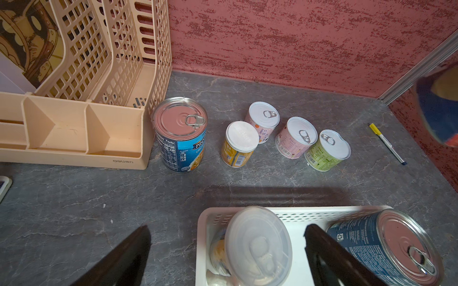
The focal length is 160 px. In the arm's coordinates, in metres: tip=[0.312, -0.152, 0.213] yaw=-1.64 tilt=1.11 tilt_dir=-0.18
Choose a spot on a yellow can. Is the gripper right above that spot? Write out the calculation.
Yellow can: pixel (257, 245)
Going straight down, the gripper lands at: (205, 250)
Error right in the image ≈ 0.042 m
Error up in the image ≈ 0.000 m
Image right, in the arm's axes = (cos(yaw), sin(yaw)) = (cos(-1.64), sin(-1.64)) = (-0.069, -0.998)
Image up, in the arm's axes = (-sin(yaw), cos(yaw)) = (0.998, -0.069)
Move = error right × image right + error up × image up = 0.042 × (-0.069, -0.998) + 0.000 × (0.998, -0.069) = (-0.003, -0.042) m
New position = tip + move = (0.312, -0.152) + (-0.003, -0.042) = (0.309, -0.194) m
Distance to move = √((-0.003)² + (-0.042)²) = 0.042 m
Lined up (within 0.02 m)? 0.042 ≥ 0.02, so no
